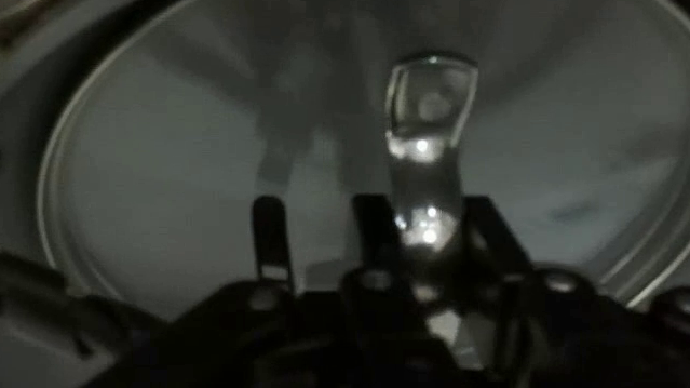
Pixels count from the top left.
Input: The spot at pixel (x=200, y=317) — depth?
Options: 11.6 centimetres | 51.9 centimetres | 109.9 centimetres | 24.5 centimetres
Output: 11.6 centimetres
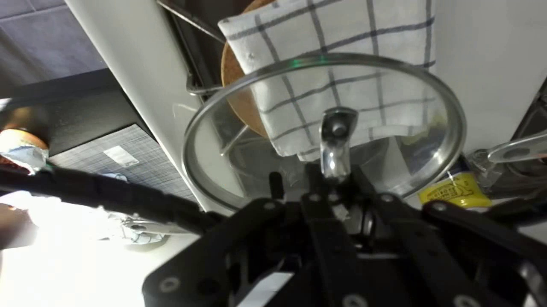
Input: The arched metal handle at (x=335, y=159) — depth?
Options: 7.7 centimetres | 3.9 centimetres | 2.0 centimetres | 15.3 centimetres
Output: 15.3 centimetres
